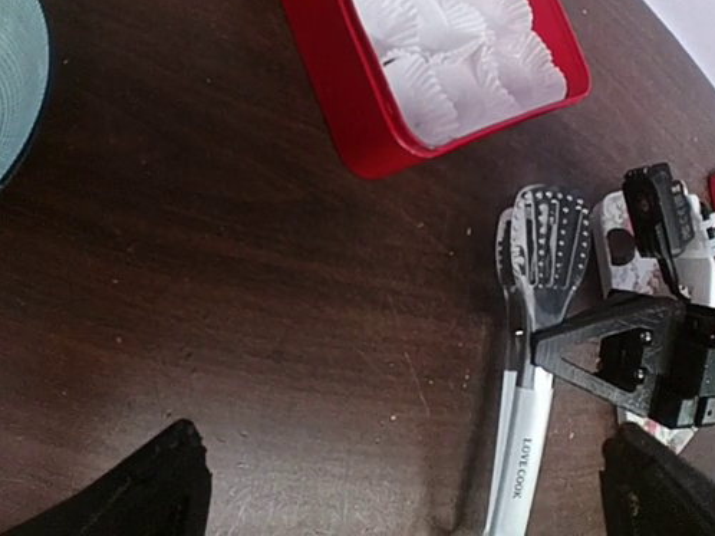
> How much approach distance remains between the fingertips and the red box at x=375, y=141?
approx. 16.4 cm
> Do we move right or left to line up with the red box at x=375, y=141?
left
